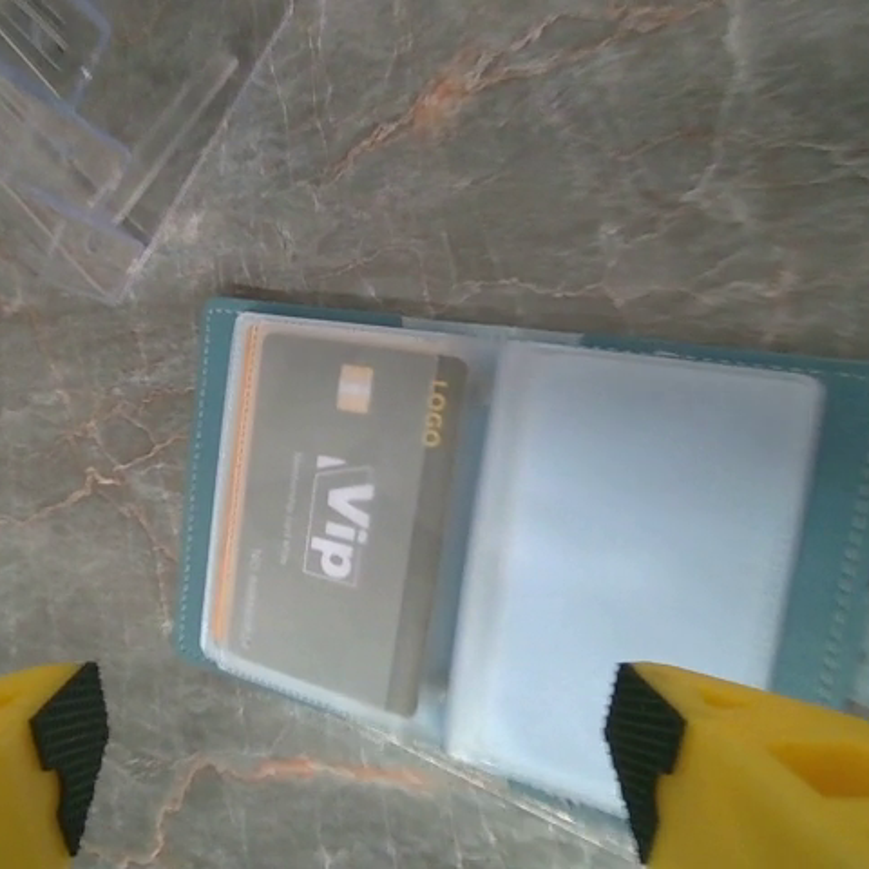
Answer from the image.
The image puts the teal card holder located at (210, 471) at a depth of 19.4 cm.
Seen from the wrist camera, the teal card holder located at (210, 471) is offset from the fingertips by 3.9 cm left.
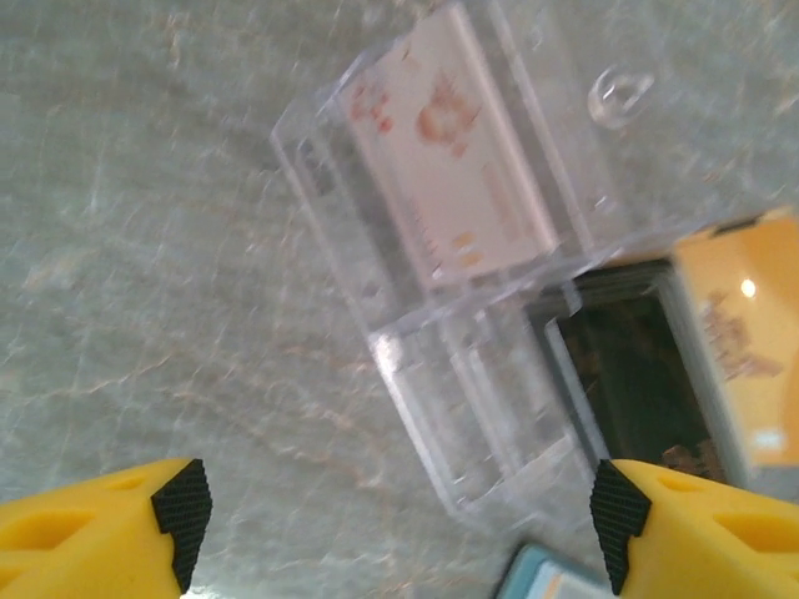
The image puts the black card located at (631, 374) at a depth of 17.4 cm.
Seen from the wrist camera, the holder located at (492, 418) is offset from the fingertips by 4.6 cm right.
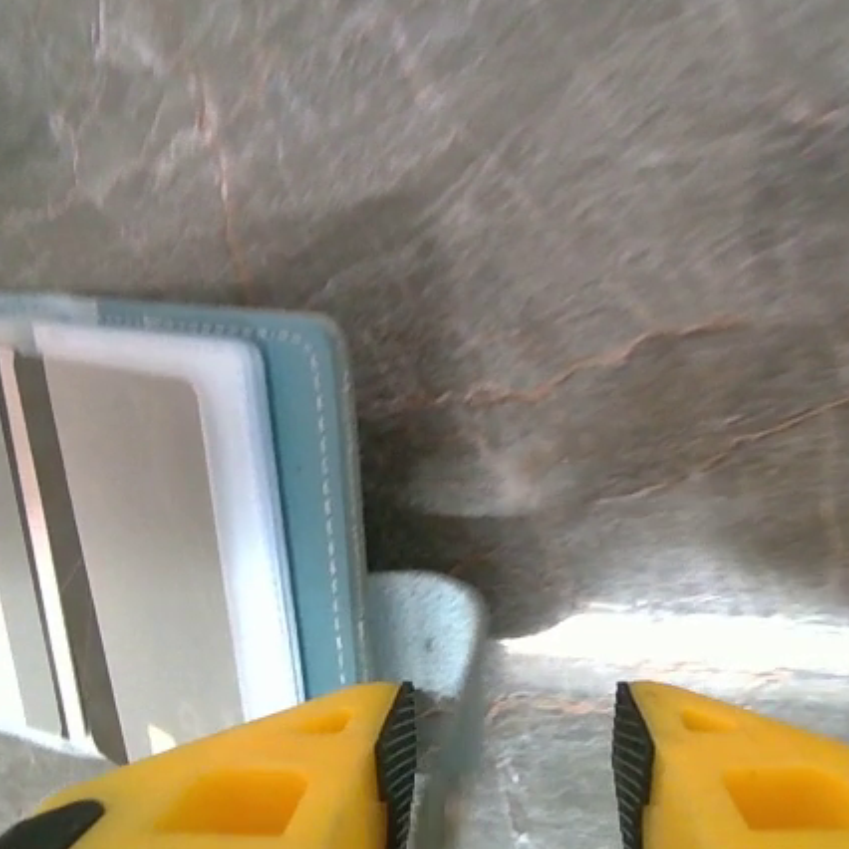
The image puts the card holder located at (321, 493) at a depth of 10.9 cm.
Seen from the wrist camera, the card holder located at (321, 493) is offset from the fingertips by 2.7 cm left.
